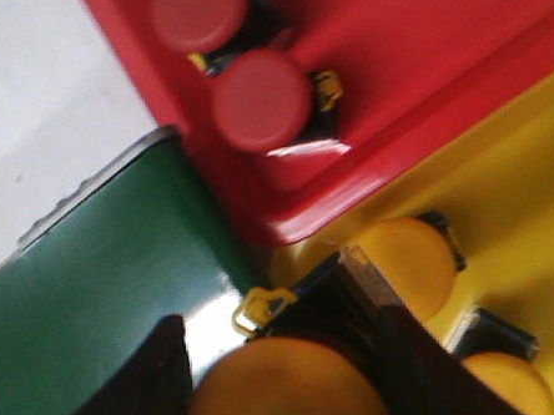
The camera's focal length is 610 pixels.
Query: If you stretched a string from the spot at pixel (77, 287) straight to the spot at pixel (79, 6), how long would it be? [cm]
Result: 16.1
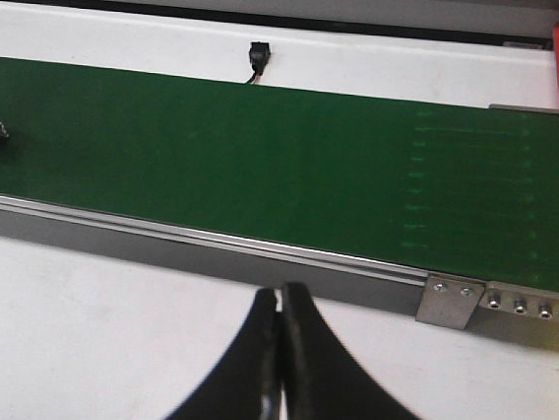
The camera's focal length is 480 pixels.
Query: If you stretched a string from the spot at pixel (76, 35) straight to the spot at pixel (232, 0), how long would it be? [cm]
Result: 19.8
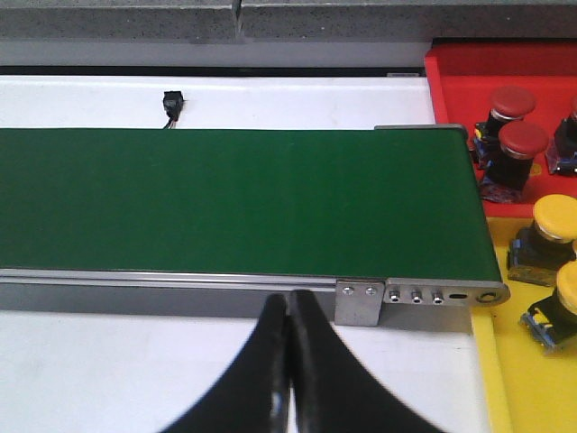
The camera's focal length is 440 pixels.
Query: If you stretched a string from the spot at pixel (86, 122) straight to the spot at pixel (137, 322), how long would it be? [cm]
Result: 27.5
